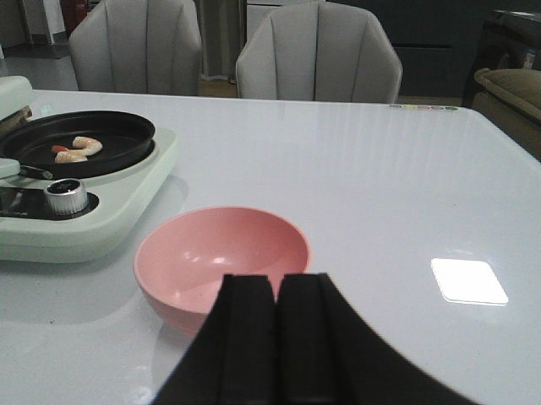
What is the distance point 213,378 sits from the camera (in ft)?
0.24

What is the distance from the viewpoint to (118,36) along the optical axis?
155.0 cm

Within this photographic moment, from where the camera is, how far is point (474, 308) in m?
0.36

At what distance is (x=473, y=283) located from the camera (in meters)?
0.39

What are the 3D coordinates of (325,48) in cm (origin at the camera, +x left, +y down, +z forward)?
(-17.7, -44.2, 128.0)

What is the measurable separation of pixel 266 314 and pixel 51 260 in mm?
327

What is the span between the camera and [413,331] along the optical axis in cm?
33.3

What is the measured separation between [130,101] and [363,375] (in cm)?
87.1

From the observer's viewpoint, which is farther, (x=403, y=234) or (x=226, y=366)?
(x=403, y=234)

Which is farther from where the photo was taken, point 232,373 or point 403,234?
point 403,234

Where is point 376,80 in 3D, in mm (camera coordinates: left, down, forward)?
(-315, -325, 1212)

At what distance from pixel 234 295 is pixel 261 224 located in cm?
27.4

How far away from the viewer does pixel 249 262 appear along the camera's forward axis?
0.37 m

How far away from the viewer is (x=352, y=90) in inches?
50.14

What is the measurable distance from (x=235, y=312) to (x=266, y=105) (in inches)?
31.41

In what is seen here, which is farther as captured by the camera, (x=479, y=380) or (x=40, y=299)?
(x=40, y=299)

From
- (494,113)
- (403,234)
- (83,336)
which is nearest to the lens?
(83,336)

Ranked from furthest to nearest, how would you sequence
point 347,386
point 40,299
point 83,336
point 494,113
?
point 494,113, point 40,299, point 83,336, point 347,386

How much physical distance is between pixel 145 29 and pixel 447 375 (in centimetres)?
157.6

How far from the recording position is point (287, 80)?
50.85 inches

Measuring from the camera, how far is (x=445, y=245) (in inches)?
17.23

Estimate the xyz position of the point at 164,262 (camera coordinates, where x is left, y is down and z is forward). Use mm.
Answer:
(84, 57, 338)

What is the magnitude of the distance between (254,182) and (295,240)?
8.53 inches
